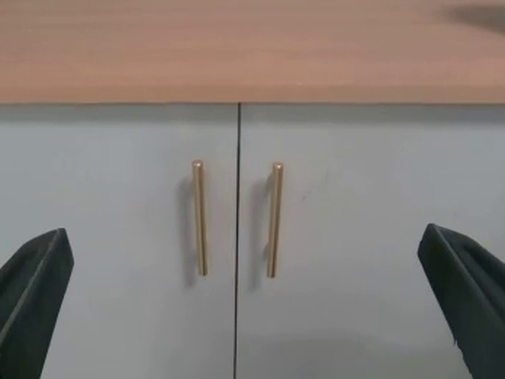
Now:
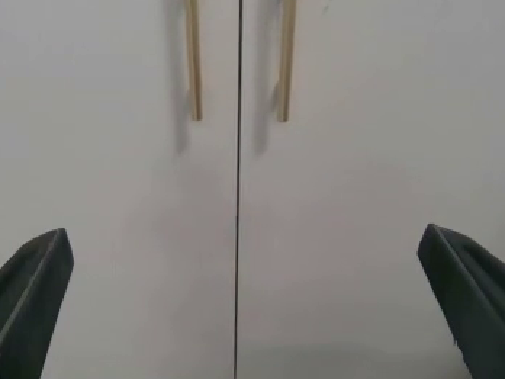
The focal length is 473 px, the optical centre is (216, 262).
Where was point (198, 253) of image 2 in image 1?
[202, 355]
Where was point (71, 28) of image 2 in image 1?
[104, 208]
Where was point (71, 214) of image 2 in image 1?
[98, 327]
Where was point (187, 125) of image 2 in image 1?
[195, 271]
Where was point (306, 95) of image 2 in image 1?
[290, 253]
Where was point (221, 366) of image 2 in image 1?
out of view
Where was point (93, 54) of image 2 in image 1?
[120, 224]
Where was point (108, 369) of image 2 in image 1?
out of view
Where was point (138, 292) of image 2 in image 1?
out of view
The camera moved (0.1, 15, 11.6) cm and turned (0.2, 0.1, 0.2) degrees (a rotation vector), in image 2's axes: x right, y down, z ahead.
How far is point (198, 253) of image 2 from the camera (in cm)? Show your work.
Same point in image 1: (202, 355)
Lens distortion: small
Corrected for the turn = (202, 355) rotated by (-0.2, -0.1, -0.2) degrees = (201, 357)
Disparity in y = 357 - 253 = 104 px
Pixels from centre = 357 - 262 = 95 px
Depth = (focal length × move down - pixels from centre × move ahead) / disparity = (473 × 15 - 95 × 11.6) / 104 = (7095 - 1102) / 104 = 5993 / 104 = 57.6 cm
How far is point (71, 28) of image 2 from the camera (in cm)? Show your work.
Same point in image 1: (104, 208)
Lens distortion: small
Corrected for the turn = (104, 208) rotated by (-0.2, -0.1, -0.2) degrees = (103, 210)
Disparity in y = 210 - 28 = 182 px
Pixels from centre = 210 - 262 = -52 px
Depth = (focal length × move down - pixels from centre × move ahead) / disparity = (473 × 15 - (-52) × 11.6) / 182 = (7095 - (-603.2)) / 182 = 7698.2 / 182 = 42.3 cm
